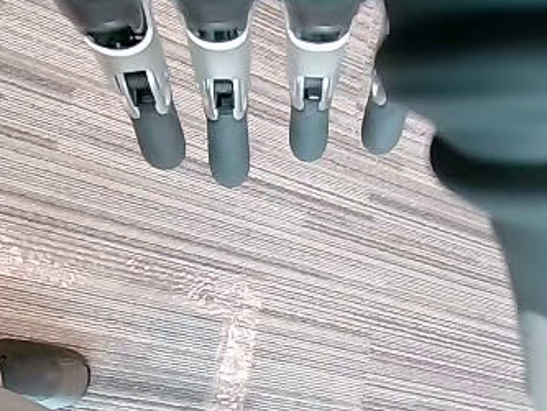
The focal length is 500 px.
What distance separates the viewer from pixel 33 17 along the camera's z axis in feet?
1.86

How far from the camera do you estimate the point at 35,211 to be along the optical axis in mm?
537

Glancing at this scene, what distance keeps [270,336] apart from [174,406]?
0.466 ft

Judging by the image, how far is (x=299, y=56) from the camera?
0.15 m

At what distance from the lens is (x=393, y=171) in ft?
2.40

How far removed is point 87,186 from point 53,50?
0.16 m

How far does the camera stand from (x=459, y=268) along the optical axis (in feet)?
2.47

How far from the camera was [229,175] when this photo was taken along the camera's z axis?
0.606ft

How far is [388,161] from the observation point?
0.73m

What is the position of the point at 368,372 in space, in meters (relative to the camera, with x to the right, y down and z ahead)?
(0.130, 0.228, 0.664)

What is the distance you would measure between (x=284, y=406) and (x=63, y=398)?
265mm

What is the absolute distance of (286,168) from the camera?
663 mm

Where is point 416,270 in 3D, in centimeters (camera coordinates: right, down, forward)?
(21.0, 9.5, 72.1)

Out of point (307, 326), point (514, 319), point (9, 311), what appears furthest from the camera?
point (514, 319)

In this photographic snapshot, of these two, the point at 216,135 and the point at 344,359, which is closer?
the point at 216,135

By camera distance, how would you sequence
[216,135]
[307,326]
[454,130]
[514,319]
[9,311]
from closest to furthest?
[454,130] → [216,135] → [9,311] → [307,326] → [514,319]

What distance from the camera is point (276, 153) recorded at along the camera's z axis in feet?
2.17

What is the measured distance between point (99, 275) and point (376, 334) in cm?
37.6

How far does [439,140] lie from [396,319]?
668 millimetres

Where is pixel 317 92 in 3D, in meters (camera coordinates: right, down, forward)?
(0.014, -0.036, 0.160)

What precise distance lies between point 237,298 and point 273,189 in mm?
150

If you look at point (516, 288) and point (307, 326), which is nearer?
point (516, 288)
